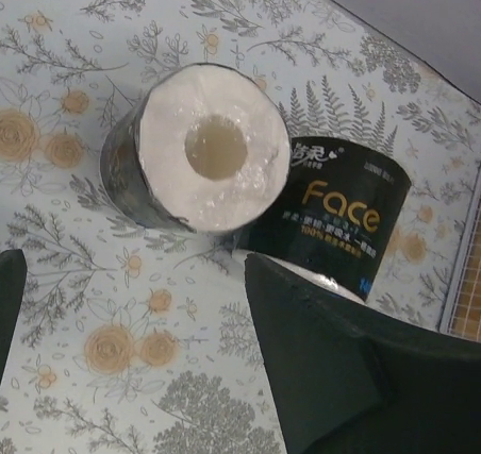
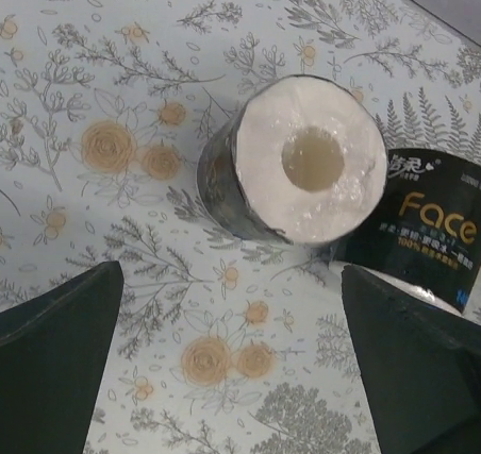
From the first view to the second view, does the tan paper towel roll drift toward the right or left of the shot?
right

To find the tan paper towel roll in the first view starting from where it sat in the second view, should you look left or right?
left

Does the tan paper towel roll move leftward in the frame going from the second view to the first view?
yes

